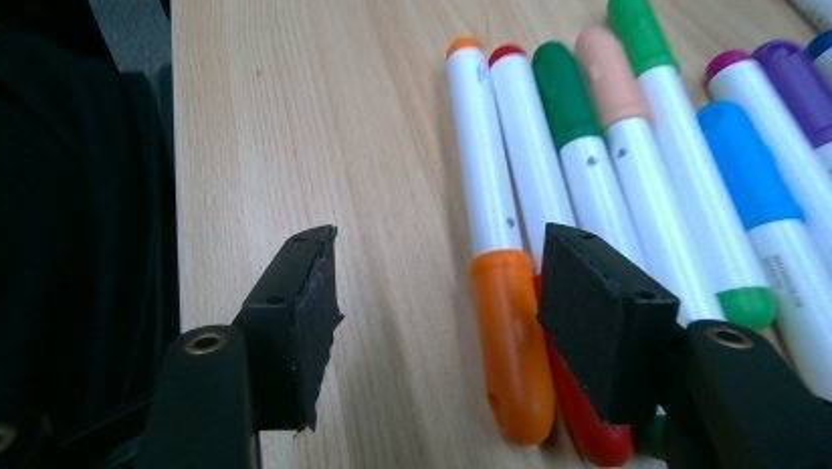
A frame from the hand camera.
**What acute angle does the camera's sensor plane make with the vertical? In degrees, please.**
64

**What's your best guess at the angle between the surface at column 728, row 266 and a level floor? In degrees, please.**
20

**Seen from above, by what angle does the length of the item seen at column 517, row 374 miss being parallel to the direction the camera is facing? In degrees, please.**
7

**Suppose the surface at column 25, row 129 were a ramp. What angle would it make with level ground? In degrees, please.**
38

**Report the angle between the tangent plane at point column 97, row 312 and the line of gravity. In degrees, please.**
45

